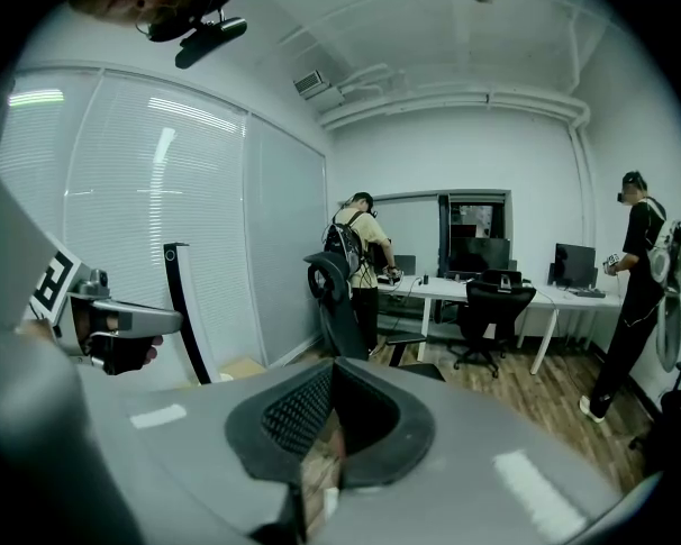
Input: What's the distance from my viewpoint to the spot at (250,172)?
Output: Close to 1.160 m.
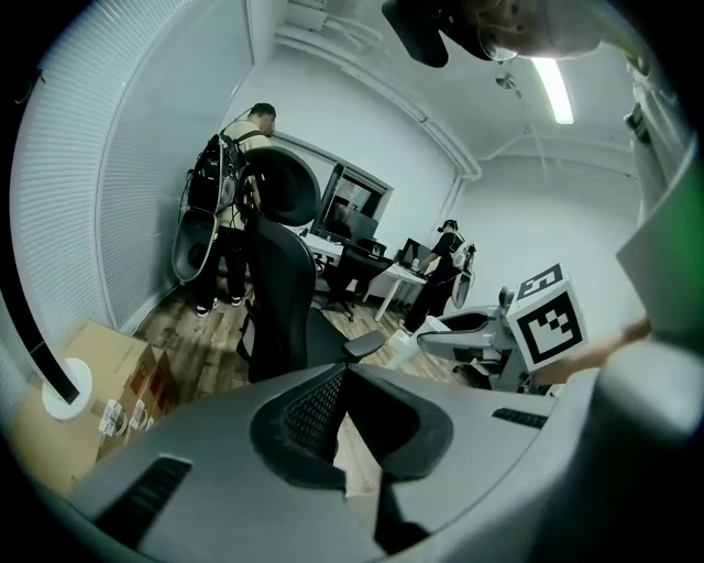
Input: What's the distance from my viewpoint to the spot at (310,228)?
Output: Close to 2.203 m.
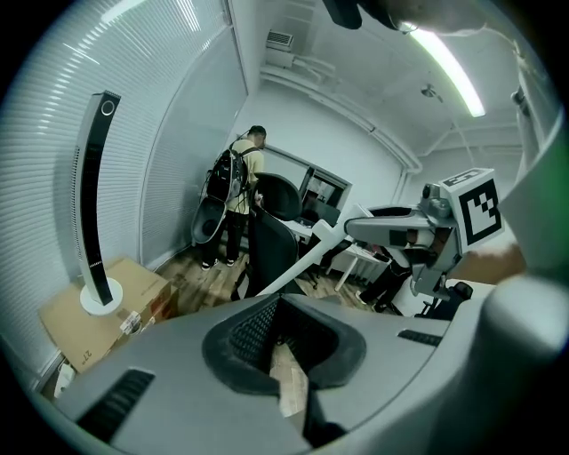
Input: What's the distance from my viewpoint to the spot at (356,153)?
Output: Close to 2.071 m.
